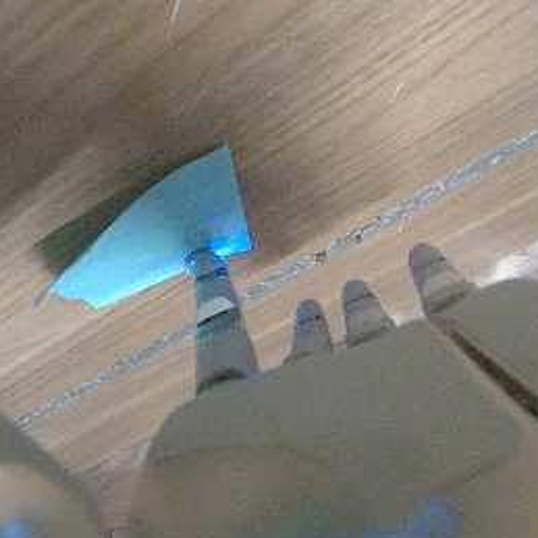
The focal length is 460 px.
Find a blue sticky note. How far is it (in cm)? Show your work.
Pixel: (187, 214)
Endpoints: (72, 262), (239, 197)
Apparent size = √((239 − 72)² + (262 − 197)²) = 179 px
Real size ≈ 6.4 cm
Depth = focal length × real size ÷ apparent size = 460 × 6.4 ÷ 179 = 16.4 cm
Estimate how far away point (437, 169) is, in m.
0.232
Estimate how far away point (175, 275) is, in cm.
20.7
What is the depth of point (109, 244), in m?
0.166
